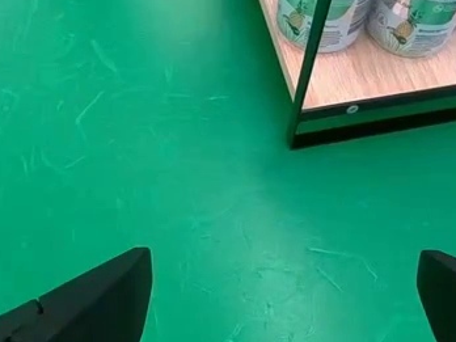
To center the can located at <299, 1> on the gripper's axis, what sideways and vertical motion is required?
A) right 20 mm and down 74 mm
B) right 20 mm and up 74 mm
B
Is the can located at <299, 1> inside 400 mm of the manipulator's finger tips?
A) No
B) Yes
B
